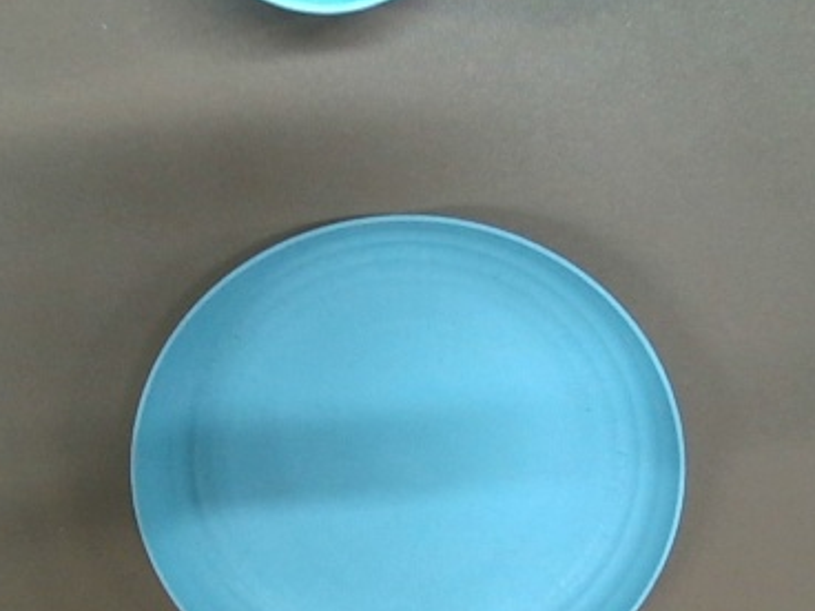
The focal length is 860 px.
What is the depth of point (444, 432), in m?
0.322
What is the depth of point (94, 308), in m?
0.309
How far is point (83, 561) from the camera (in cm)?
34.3
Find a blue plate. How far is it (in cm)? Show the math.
Location: (413, 446)
Endpoints: (133, 467), (683, 467)
Apparent size = 683 - 133 = 550 px
Actual size ≈ 20.2 cm
Depth = focal length * actual size / apparent size = 860 * 20.2 / 550 = 31.6 cm
